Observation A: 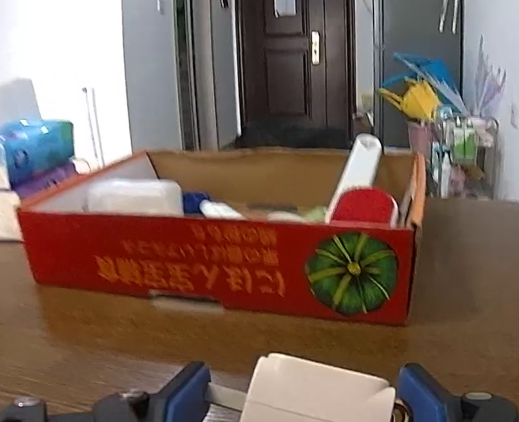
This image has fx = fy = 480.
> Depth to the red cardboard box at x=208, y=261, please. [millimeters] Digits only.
327
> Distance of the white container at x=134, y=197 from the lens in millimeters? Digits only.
426
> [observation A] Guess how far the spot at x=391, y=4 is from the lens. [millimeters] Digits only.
2684
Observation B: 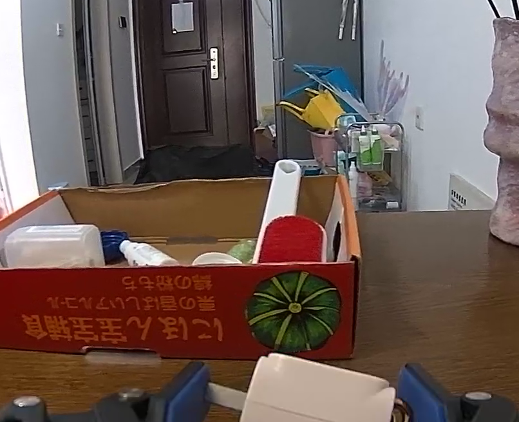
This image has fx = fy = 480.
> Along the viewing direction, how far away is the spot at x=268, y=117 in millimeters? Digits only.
4461
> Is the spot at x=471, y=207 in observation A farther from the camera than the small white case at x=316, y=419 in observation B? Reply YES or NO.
YES
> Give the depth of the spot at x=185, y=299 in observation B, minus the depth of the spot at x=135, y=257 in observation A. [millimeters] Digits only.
-55
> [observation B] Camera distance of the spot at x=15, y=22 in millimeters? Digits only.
2352
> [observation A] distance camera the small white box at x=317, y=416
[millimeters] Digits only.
116
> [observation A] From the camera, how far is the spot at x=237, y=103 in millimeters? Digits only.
4788
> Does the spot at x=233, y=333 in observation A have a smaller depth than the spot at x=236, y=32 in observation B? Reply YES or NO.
YES
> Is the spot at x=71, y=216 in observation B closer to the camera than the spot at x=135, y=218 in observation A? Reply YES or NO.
NO
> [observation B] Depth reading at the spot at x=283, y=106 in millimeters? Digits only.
2771
